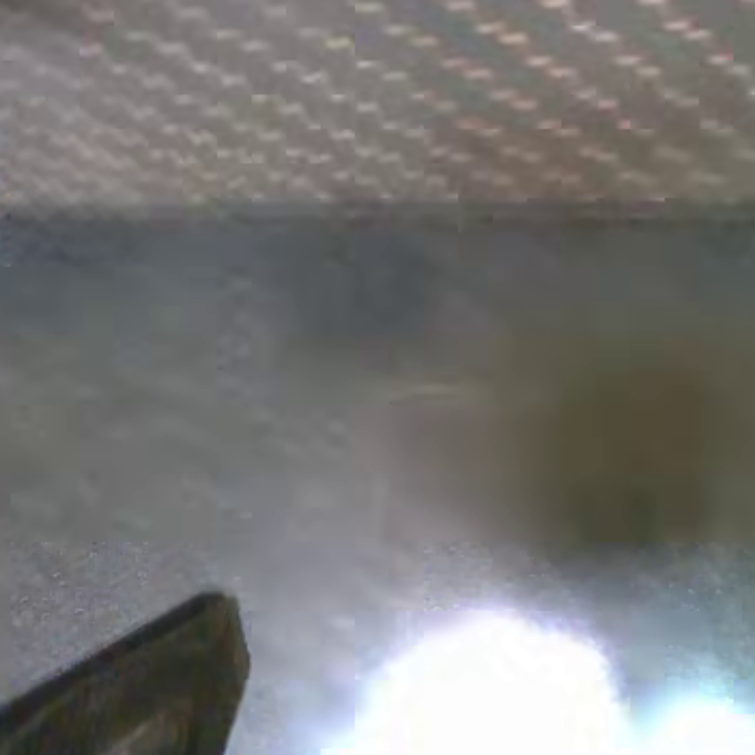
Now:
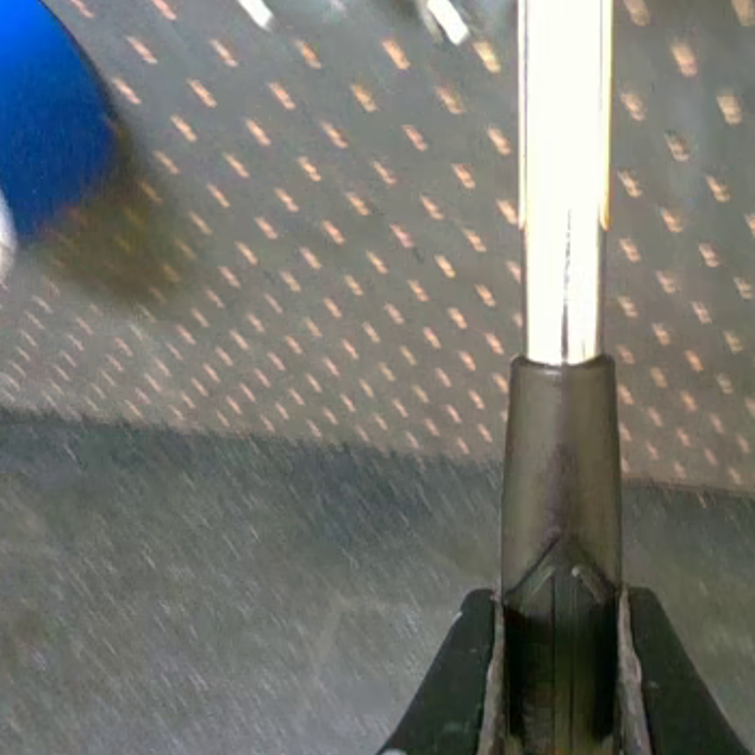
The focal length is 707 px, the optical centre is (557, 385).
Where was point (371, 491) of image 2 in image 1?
[390, 257]
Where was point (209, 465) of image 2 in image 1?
[178, 250]
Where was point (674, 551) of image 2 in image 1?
out of view
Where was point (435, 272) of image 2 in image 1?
out of view
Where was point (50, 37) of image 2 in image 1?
out of view
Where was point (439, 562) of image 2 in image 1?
[493, 330]
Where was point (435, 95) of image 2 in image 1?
out of view
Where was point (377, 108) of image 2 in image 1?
out of view
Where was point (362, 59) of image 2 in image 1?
out of view
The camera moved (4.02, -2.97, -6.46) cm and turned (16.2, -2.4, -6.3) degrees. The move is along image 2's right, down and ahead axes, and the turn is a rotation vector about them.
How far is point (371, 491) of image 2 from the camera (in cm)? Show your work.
In image 1: (390, 257)
Lens distortion: small
Without the rotation = (390, 257) rotated by (-16.2, 2.4, 6.3) degrees = (427, 443)
Disparity in x = 427 − 371 = 56 px
Pixels from centre = 427 − 557 = -130 px
Depth = (focal length × move right − pixels from centre × move ahead) / disparity = (707 × 4.02 − (-130) × (-6.46)) / 56 = (2842.14 − 839.8) / 56 = 2002.34 / 56 = 35.8 cm
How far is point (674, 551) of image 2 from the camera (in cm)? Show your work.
In image 1: out of view, so can't triangulate
Depth by eye ≈ 32.1 cm
